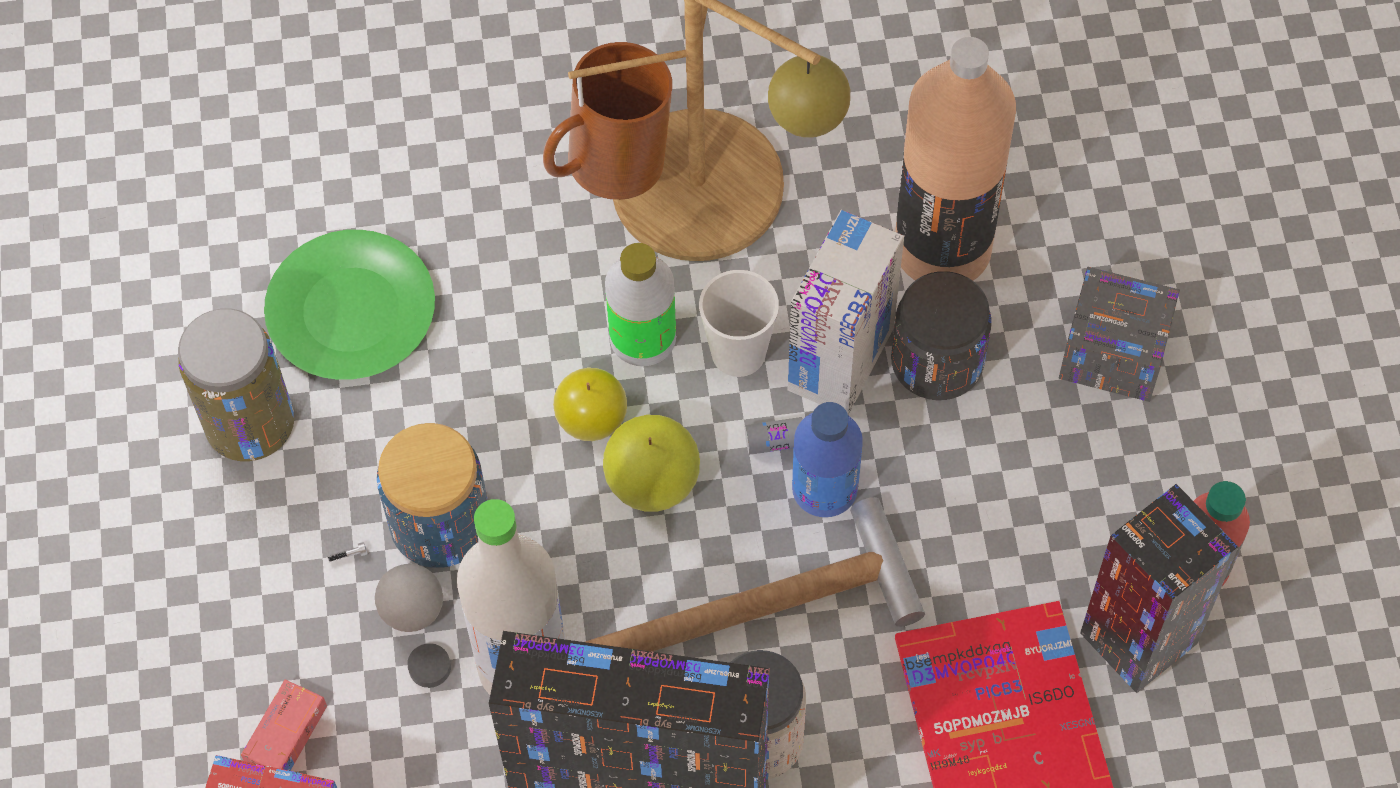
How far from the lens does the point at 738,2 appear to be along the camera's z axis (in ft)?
8.363

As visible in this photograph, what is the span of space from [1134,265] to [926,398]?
234 mm

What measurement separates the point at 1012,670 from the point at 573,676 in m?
0.462

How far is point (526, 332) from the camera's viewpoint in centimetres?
239.4

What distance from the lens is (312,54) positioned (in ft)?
8.294

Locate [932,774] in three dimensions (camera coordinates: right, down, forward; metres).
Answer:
(0.189, 0.309, 2.197)

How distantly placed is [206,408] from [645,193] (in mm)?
452

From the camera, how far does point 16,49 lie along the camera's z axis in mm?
2534

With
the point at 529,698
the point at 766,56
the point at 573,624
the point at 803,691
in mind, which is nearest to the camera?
the point at 529,698

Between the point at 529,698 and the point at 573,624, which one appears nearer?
the point at 529,698

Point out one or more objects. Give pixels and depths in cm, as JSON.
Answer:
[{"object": "ball", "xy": [408, 597], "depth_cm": 222.3}, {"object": "bolt", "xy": [350, 552], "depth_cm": 229.2}]

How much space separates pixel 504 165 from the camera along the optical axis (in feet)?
8.109

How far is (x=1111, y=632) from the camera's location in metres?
2.199

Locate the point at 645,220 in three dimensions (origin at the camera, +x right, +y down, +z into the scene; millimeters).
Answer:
(-49, -156, 2428)

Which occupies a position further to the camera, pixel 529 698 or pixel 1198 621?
pixel 1198 621

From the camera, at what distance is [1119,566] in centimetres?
210.0

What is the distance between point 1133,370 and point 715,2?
0.486 meters

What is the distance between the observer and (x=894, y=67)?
251.4cm
